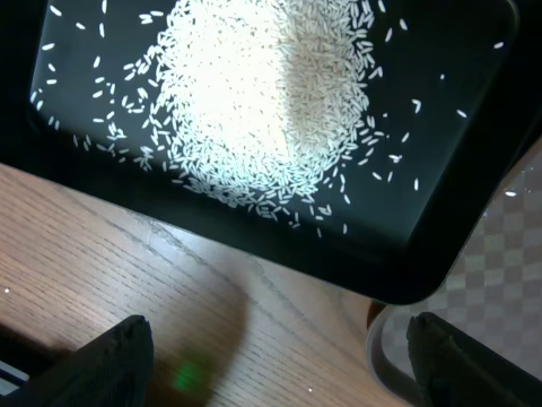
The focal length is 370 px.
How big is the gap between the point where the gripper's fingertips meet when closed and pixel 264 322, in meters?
0.17

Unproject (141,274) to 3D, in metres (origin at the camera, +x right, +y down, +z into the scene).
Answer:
(-0.087, 0.048, 0.248)

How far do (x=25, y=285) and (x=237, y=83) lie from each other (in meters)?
0.20

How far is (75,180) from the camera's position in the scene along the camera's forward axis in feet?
0.68

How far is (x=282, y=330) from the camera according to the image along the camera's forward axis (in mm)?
258

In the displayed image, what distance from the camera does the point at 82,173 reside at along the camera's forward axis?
8.45 inches

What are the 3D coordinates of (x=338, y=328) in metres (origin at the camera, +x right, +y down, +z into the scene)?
(0.047, 0.087, 0.256)

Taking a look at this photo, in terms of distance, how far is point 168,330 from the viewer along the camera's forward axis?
26.0 cm

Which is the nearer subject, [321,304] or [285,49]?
[285,49]

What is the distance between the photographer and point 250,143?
21.8 cm

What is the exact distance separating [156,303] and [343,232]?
0.449 ft

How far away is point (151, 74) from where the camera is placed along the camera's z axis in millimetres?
210

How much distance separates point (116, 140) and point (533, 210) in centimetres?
26.2

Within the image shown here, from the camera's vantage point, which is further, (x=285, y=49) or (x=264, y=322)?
(x=264, y=322)

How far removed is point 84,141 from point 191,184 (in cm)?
6.9

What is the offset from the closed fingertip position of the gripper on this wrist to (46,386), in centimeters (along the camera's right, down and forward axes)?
(-3.8, -0.4, -3.4)

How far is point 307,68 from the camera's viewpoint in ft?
0.68

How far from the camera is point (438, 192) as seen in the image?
0.22 meters

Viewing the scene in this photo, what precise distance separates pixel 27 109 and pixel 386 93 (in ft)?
0.69

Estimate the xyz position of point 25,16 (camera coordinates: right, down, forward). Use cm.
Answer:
(-13.2, -10.1, 19.8)

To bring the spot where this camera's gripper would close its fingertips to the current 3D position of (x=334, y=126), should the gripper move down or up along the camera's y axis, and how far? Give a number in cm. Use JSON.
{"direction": "up", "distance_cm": 7.9}

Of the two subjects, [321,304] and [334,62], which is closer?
[334,62]

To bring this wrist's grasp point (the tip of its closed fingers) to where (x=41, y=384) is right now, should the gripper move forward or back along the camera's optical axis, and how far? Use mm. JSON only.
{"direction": "back", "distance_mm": 34}

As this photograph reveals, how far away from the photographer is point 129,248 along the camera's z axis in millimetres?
243

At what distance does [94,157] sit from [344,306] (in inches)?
7.42
